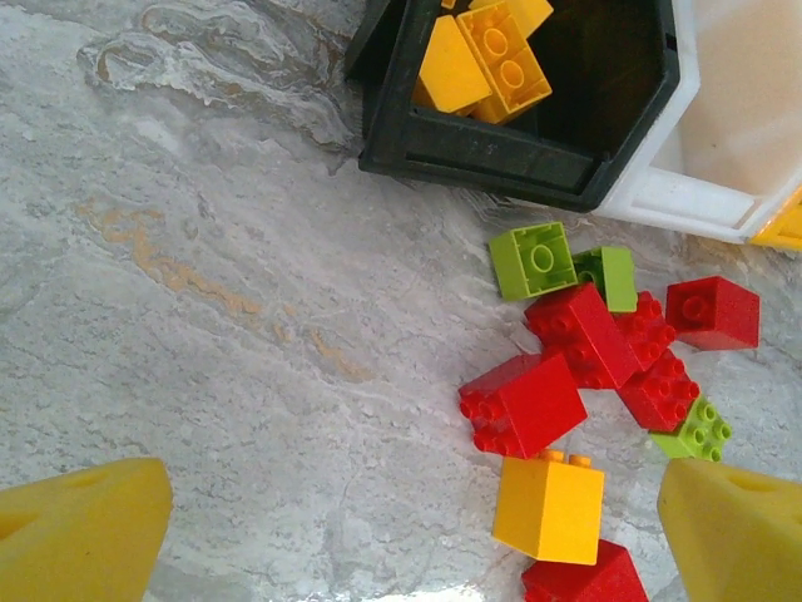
The side offset from the fingertips to the yellow lego at (548,508) works out to 6 centimetres to the right.
For the fingertips to be even with the yellow lego at (548,508), the arm must advance 8 centimetres.
The lateral offset of the black bin at (501,151) from the gripper fingertips is 4 centimetres to the right.
For the fingertips to be even with the black bin at (501,151), the arm must advance 14 centimetres.
